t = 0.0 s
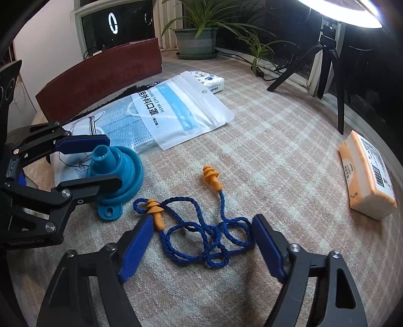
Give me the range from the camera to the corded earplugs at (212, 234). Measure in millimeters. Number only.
112
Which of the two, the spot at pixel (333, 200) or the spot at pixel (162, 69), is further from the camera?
spot at pixel (162, 69)
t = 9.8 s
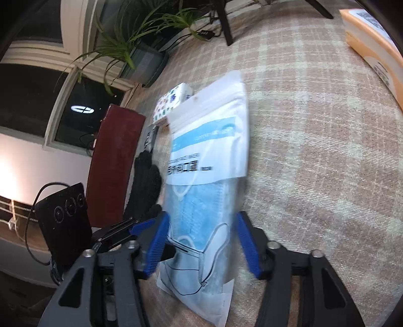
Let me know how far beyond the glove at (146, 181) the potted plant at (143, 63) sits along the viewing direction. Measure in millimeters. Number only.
101
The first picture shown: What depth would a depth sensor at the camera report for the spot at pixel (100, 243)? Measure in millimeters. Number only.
106
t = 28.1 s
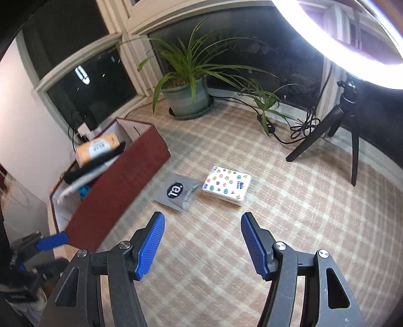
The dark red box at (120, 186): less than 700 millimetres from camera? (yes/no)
Yes.
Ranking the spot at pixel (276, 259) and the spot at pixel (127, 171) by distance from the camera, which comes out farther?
spot at pixel (127, 171)
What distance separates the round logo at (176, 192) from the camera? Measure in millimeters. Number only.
300
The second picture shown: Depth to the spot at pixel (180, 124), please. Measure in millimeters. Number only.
177
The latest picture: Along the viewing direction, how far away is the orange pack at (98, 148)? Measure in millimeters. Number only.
294
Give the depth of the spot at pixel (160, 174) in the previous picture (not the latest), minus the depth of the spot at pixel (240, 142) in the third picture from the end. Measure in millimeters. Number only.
63
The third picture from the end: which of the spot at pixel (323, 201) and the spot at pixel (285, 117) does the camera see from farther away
spot at pixel (285, 117)
